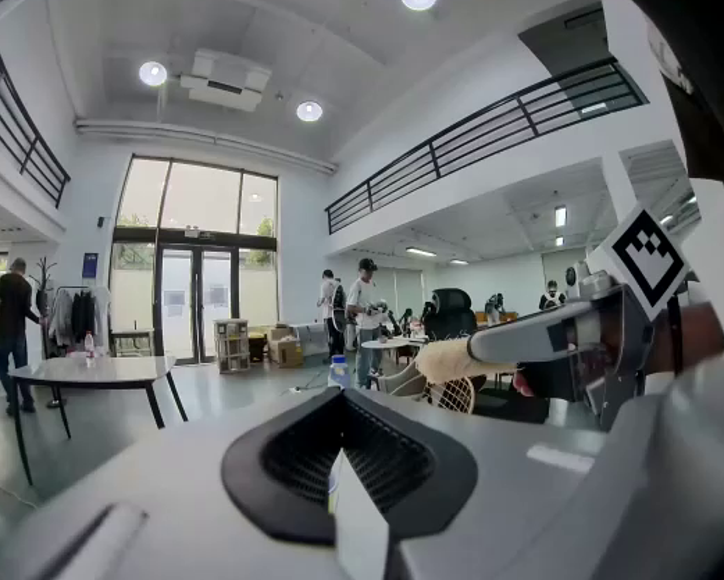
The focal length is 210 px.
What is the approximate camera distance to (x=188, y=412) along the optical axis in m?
1.609

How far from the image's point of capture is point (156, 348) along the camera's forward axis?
2.629 m

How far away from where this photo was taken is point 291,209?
14.939ft

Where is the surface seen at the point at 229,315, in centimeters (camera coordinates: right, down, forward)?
(-264.0, 51.7, 370.6)

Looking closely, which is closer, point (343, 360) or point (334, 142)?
point (343, 360)

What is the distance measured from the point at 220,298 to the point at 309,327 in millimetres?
1914

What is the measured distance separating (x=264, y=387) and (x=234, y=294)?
217.1 cm

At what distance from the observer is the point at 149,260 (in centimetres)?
265.5

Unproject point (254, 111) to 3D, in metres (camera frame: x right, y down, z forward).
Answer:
(-2.290, -4.033, 3.458)

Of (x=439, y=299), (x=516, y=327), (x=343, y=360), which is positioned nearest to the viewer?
(x=516, y=327)

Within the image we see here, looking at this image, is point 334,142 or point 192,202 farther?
point 334,142

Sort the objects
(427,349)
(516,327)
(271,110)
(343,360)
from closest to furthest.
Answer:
1. (516,327)
2. (427,349)
3. (343,360)
4. (271,110)

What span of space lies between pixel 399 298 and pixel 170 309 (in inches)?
221.55

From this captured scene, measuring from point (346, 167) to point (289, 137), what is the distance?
64.23 inches

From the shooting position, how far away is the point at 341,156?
15.686 feet

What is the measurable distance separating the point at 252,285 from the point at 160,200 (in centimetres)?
257.7

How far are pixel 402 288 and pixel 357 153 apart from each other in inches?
152.56

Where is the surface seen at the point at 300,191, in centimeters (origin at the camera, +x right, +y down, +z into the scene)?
(-147.8, -246.4, 475.0)

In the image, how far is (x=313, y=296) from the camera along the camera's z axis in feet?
15.306

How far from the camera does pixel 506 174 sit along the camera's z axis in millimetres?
2244

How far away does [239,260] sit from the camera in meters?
3.926

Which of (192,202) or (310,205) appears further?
(310,205)

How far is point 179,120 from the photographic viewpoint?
250.1cm
